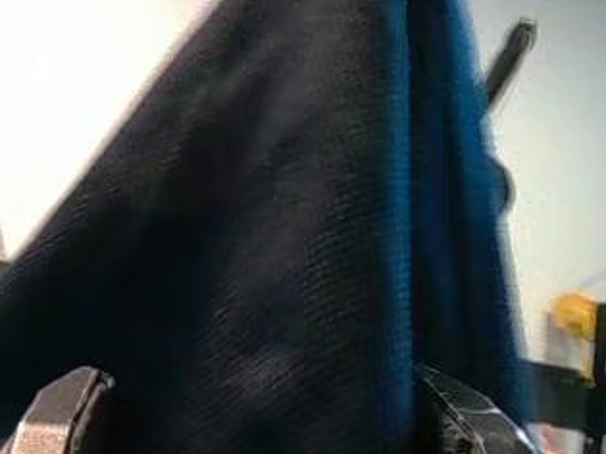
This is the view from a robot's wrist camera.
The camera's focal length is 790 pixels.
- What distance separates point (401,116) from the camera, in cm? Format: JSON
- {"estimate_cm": 10.4}
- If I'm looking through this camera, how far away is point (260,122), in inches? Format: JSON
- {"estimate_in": 4.4}
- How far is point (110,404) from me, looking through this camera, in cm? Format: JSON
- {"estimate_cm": 9.6}
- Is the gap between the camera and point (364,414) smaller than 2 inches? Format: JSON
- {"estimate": false}
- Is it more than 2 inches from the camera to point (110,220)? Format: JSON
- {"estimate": true}
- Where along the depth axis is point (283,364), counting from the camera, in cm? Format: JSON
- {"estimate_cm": 9.2}
